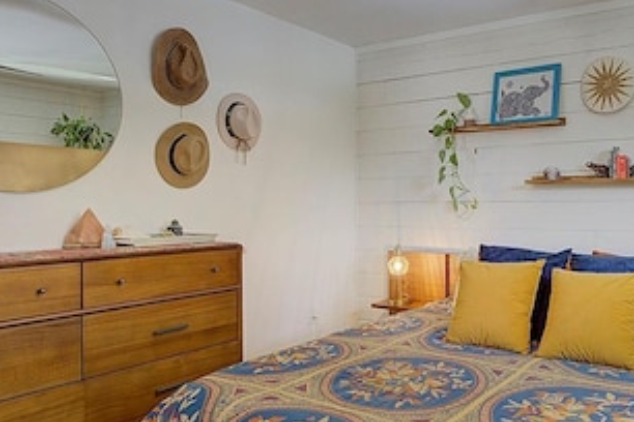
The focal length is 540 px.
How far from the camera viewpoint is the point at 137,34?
10.8 ft

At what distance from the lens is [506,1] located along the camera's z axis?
329 cm

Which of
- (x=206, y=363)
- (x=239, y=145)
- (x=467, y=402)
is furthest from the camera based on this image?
(x=239, y=145)

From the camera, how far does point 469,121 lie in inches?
150

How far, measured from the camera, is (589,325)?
2.05 meters

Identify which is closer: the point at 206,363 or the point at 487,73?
the point at 206,363

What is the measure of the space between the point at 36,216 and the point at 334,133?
2114 mm

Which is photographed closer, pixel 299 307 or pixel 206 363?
pixel 206 363

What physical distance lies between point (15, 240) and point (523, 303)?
2347mm

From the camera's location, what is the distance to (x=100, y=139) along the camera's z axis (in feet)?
10.3

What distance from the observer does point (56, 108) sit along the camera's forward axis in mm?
3011

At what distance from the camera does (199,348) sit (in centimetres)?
304

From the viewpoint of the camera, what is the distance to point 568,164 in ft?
10.9

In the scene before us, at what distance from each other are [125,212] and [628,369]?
2.62m

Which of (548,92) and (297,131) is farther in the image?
(297,131)

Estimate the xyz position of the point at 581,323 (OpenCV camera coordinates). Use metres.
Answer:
(1.09, 0.47, 2.08)

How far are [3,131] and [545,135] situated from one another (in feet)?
9.72

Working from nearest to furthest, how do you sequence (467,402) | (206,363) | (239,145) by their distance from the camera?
(467,402) < (206,363) < (239,145)

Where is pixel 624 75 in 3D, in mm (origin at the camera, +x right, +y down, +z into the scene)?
(1909, -851, 3046)

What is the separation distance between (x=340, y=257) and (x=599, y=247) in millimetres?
2026

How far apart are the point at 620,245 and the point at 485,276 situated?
1.22 m

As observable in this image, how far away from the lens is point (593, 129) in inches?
126

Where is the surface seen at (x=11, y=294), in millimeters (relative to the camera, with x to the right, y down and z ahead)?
(-1132, 325, 2455)
